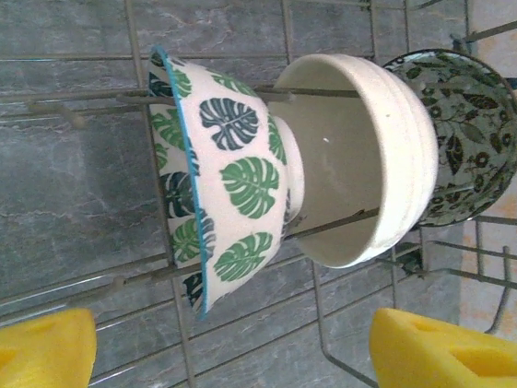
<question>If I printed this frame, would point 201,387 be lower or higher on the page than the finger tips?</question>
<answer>Lower.</answer>
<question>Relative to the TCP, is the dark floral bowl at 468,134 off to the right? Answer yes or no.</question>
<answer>Yes.</answer>
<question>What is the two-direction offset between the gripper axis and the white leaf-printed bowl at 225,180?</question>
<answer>Left by 0.3 cm / up by 2.3 cm.</answer>
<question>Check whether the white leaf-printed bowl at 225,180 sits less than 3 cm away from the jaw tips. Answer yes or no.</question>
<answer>No.</answer>
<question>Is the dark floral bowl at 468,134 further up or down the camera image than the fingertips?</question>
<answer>Up.</answer>
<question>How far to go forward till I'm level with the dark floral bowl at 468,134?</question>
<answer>18.2 cm.</answer>
